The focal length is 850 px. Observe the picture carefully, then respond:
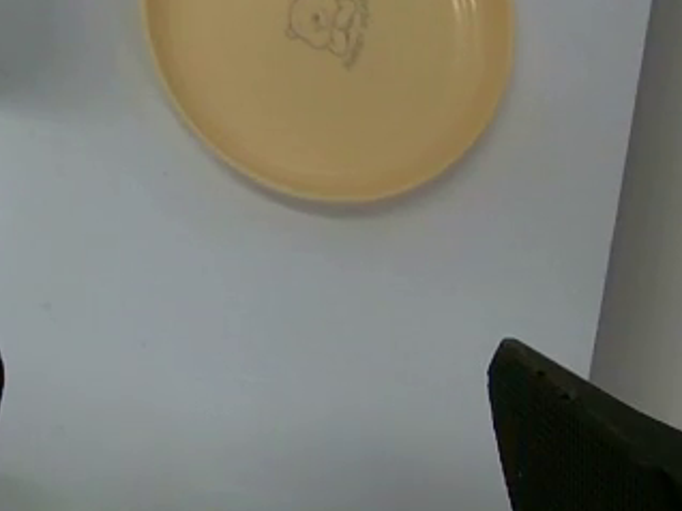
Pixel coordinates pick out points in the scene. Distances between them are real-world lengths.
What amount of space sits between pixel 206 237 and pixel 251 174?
0.039 meters

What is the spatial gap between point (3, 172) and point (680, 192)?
14.52 inches

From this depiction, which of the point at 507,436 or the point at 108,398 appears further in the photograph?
the point at 108,398

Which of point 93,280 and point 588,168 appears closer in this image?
point 93,280

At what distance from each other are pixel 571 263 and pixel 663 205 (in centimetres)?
6.5

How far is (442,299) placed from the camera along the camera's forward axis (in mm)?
462

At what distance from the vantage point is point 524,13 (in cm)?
48.6

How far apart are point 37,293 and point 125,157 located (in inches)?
3.12

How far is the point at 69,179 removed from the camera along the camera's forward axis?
0.406 meters

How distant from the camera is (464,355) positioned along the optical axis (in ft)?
1.524

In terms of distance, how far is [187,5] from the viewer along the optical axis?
0.424 metres

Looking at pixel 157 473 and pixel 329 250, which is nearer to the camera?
pixel 157 473

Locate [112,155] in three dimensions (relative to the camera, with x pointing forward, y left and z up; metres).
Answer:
(0.412, 0.114, 0.050)

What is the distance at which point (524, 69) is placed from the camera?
484 mm

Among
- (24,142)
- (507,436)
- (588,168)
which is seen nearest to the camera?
(507,436)

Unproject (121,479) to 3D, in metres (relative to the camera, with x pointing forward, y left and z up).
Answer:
(0.408, 0.108, -0.110)

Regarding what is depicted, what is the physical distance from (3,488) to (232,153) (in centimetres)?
19.7

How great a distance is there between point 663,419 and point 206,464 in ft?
0.808

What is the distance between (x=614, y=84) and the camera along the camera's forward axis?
501 mm

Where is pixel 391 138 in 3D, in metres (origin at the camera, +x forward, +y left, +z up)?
(0.454, -0.026, 0.063)

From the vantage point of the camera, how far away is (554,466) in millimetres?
115

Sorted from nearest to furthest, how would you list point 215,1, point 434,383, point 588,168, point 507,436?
point 507,436 < point 215,1 < point 434,383 < point 588,168

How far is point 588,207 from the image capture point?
491 millimetres
